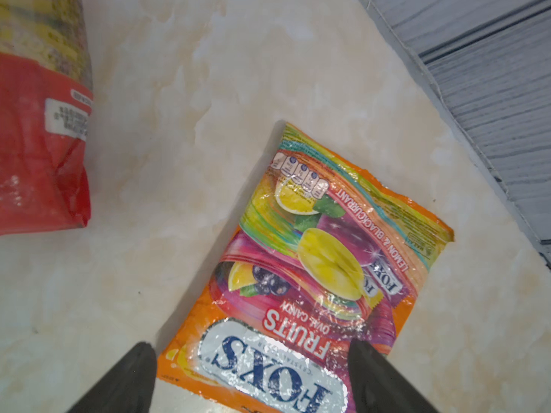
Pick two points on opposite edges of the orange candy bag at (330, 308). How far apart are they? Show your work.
Real size: about 12.5 cm
Edges: (225, 251), (393, 343)
Apparent size = sqrt((393 - 225)^2 + (343 - 251)^2) = 192 px
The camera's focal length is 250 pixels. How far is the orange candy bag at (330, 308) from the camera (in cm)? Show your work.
Distance from the camera = focal length * real size / apparent size = 250 * 12.5 / 192 = 16.3 cm
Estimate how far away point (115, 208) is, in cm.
15.1
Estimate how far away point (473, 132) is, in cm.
25.3
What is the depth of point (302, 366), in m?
0.158
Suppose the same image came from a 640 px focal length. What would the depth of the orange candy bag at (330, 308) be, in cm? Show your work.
Distance from the camera = focal length * real size / apparent size = 640 * 12.5 / 192 = 41.7 cm
